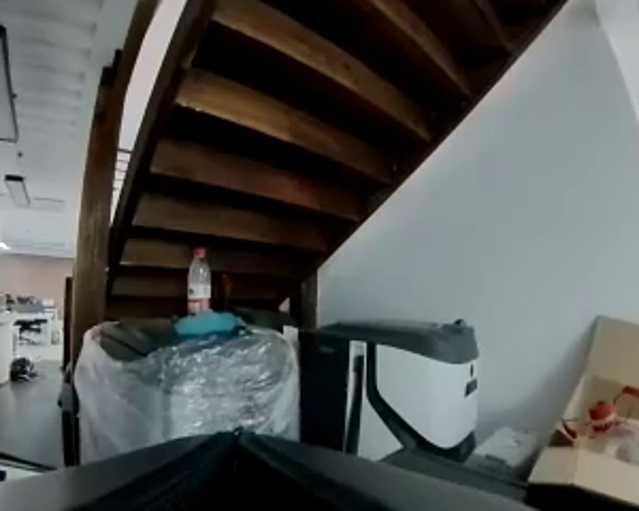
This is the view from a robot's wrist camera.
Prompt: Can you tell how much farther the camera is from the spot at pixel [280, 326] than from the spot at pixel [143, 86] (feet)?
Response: 1.9 feet

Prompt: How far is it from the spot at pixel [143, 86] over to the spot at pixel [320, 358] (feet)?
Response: 4.6 feet

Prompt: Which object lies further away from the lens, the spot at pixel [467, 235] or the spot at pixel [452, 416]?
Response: the spot at pixel [467, 235]

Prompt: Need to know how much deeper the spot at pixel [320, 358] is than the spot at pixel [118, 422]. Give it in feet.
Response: 2.3 feet

